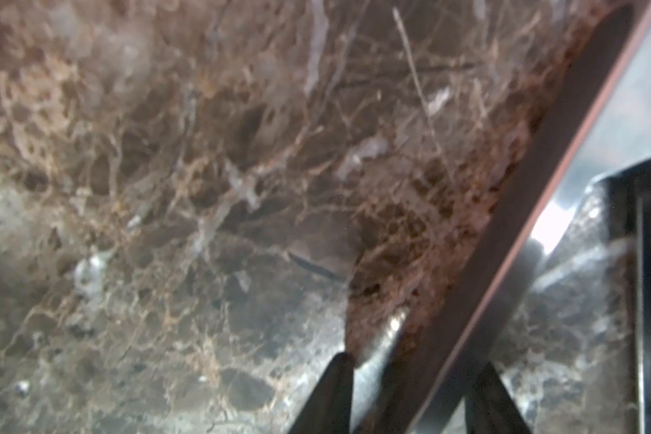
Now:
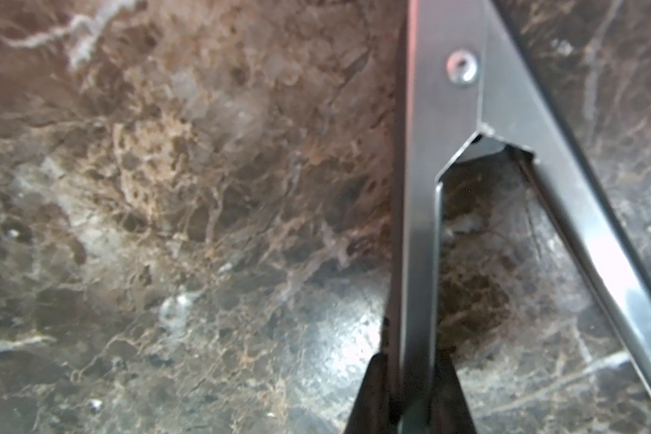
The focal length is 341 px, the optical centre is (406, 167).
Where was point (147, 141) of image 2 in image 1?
[35, 88]
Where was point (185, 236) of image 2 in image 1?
[88, 191]
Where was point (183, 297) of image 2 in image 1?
[96, 258]
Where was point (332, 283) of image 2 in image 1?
[244, 228]
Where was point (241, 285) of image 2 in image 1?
[153, 239]
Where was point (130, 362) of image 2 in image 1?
[52, 336]
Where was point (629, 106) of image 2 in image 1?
[520, 0]
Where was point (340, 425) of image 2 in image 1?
[274, 383]
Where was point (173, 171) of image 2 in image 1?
[65, 119]
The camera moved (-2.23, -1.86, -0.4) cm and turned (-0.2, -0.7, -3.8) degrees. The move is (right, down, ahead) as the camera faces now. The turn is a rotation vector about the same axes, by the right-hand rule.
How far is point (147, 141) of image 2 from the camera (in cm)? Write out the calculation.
Same point in image 1: (35, 88)
Lens distortion: small
With the camera's turn undone = (35, 88) rotated by (0.2, 0.7, 3.8) degrees = (50, 64)
Disparity in x = 50 − 147 = -97 px
Pixels from centre = 50 − 406 = -356 px
Depth = (focal length × move right − pixels from centre × move ahead) ÷ disparity = (341 × (-2.23) − (-356) × (-0.4)) ÷ (-97) = (-760.43 − 142.4) ÷ (-97) = -902.83 ÷ (-97) = 9.3 cm
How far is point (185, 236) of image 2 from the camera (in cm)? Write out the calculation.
Same point in image 1: (88, 191)
Lens distortion: small
With the camera's turn undone = (88, 191) rotated by (0.2, 0.7, 3.8) degrees = (95, 169)
Disparity in x = 95 − 185 = -90 px
Pixels from centre = 95 − 406 = -311 px
Depth = (focal length × move right − pixels from centre × move ahead) ÷ disparity = (341 × (-2.23) − (-311) × (-0.4)) ÷ (-90) = (-760.43 − 124.4) ÷ (-90) = -884.83 ÷ (-90) = 9.8 cm
